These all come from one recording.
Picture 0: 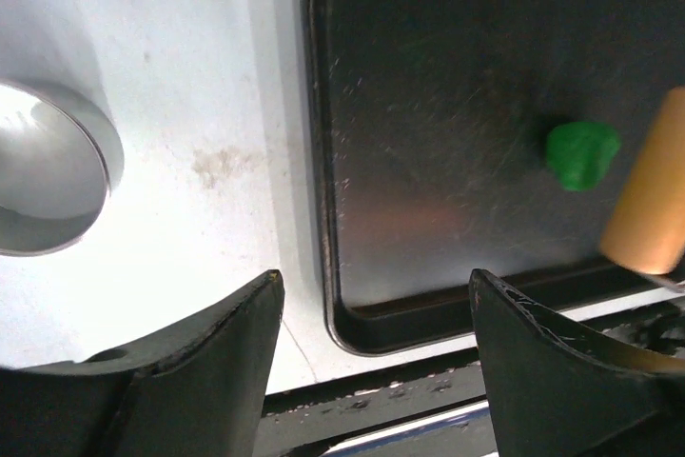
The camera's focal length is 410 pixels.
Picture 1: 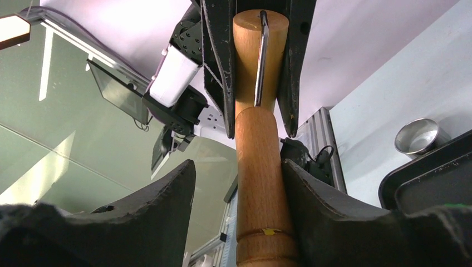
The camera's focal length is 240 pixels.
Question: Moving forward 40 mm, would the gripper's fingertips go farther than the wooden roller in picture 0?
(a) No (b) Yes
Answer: (a) No

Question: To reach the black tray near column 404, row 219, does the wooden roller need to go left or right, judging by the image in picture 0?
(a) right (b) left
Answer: (b) left

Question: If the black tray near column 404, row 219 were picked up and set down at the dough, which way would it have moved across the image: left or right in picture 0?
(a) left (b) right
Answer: (b) right

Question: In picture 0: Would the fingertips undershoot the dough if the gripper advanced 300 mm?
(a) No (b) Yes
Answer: (a) No

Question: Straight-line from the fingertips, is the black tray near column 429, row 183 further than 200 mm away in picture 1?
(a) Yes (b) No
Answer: (a) Yes

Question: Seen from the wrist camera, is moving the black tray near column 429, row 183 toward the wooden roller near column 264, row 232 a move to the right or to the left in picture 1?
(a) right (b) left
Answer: (b) left

